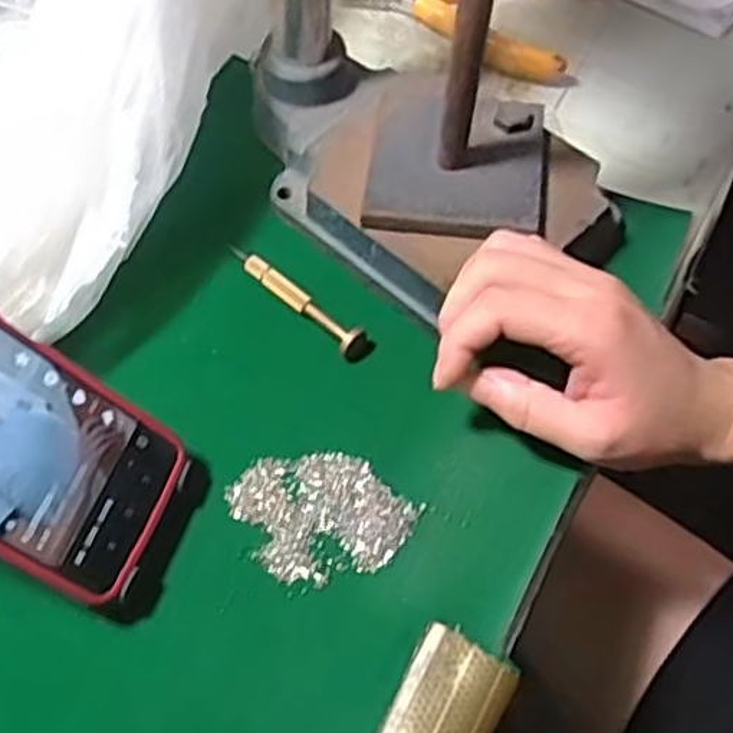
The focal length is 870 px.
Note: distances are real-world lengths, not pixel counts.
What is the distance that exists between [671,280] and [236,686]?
0.917 feet

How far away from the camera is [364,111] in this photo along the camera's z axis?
450 mm

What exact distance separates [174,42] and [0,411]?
17.9 centimetres

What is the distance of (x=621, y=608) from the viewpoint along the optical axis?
1.775 ft

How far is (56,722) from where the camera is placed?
330 millimetres

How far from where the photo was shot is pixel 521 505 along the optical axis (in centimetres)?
37.8

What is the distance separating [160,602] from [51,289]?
5.93 inches

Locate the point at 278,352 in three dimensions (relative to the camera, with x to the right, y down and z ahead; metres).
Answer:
(-0.044, -0.004, 0.416)

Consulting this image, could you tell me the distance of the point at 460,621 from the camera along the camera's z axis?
355 mm

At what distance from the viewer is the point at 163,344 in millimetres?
420

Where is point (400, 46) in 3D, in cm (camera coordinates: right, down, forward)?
(1.6, -18.1, 52.6)

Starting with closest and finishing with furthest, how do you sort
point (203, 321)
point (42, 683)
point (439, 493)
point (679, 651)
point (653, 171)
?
point (42, 683) → point (439, 493) → point (203, 321) → point (653, 171) → point (679, 651)

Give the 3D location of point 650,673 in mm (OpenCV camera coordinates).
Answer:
(169, 189, 533)

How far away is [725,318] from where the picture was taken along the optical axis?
1075mm

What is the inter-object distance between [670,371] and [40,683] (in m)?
0.283

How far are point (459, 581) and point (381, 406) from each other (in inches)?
3.47

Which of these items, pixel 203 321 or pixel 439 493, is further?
pixel 203 321

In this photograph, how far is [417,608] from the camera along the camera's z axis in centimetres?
35.7

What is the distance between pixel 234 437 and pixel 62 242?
12.1 cm

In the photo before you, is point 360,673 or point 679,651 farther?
point 679,651

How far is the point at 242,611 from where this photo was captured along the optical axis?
35.3 centimetres

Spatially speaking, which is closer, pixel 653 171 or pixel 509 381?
pixel 509 381

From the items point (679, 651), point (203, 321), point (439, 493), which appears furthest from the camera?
point (679, 651)
